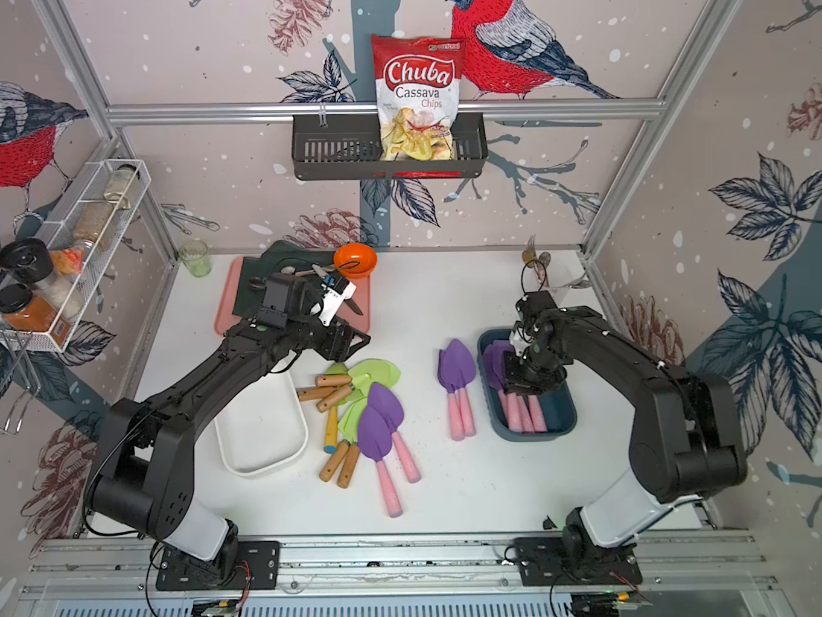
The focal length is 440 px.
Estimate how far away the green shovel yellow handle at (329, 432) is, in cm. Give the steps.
Actual span ~ 9.4 cm
Edge pixels: (329, 409), (329, 454)
Span in the image = 454 - 409 = 45 px
Depth = focal length * actual span / span in the image = 440 * 9.4 / 45 = 91.9 cm
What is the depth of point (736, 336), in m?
0.794
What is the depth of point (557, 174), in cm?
112.7
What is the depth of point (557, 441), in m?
0.885
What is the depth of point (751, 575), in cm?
73.7
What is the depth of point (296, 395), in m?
0.890
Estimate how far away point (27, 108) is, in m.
0.766
